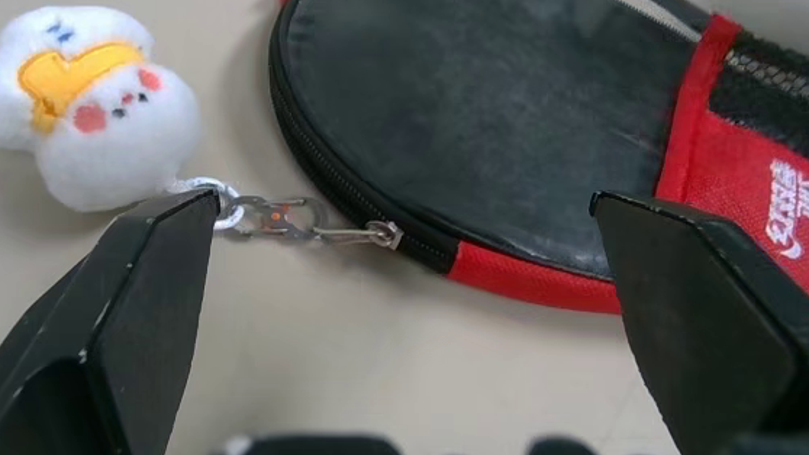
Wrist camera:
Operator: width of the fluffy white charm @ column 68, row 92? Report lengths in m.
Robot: about 0.063 m
